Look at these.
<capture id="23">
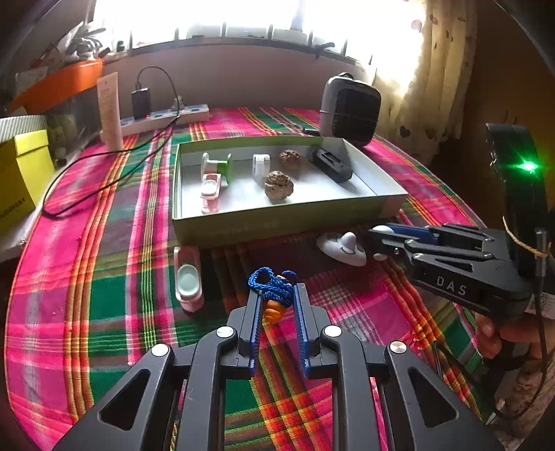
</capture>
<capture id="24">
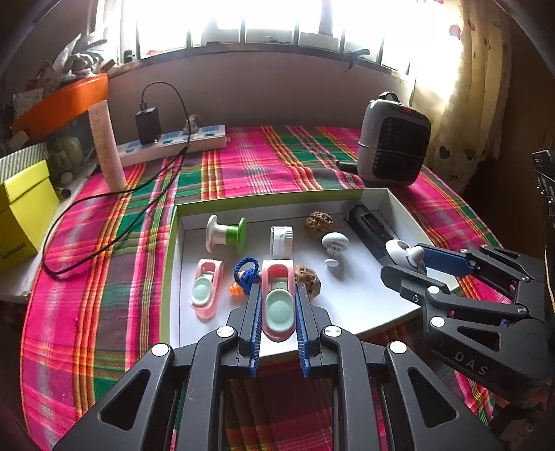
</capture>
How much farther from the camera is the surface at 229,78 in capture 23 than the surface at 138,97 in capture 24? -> 11.2 centimetres
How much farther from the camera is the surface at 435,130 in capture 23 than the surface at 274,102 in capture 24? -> 18.1 centimetres
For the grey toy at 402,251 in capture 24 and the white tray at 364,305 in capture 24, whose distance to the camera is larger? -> the white tray
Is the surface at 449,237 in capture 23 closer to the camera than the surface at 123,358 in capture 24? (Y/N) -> N
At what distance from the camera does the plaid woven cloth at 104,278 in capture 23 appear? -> 13.2 centimetres
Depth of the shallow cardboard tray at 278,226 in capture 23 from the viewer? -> 17.4 centimetres
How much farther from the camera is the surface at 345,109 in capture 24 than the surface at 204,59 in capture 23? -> 11.4 centimetres
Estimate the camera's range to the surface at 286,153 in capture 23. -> 25.7 centimetres
